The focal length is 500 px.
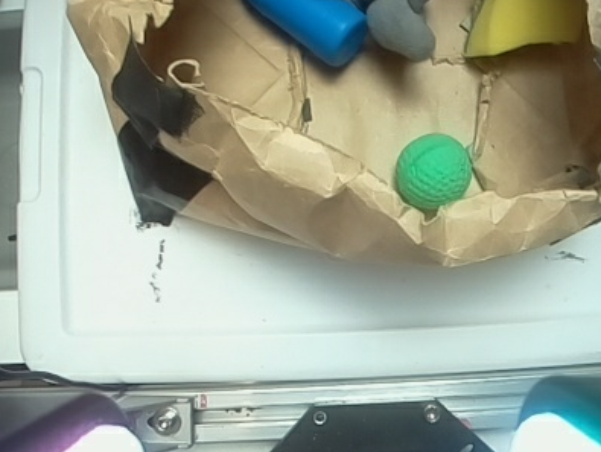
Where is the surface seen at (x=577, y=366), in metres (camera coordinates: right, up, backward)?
(0.167, -0.084, -0.290)

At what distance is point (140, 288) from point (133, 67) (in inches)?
5.89

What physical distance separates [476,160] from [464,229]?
13.1cm

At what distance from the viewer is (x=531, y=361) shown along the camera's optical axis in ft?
0.942

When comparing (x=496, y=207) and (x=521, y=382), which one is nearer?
(x=496, y=207)

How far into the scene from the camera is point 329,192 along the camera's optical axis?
18.4 cm

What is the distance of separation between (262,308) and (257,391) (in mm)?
49

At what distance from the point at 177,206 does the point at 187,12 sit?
0.440 feet

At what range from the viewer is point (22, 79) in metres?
0.317

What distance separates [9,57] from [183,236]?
0.174m

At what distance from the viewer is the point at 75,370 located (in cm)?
29.3

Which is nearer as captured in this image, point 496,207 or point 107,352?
point 496,207

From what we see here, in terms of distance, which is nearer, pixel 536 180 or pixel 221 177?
pixel 221 177

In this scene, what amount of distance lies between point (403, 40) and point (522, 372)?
0.202 metres

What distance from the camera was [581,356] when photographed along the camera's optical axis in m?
0.287

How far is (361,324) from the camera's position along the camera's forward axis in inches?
11.53

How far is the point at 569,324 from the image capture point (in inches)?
11.39

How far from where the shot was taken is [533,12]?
0.279 meters

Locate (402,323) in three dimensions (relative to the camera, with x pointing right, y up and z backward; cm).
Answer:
(6.0, -5.7, -29.2)

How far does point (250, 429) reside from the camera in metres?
0.289

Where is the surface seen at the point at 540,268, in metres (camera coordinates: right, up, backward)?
(0.144, -0.025, -0.294)
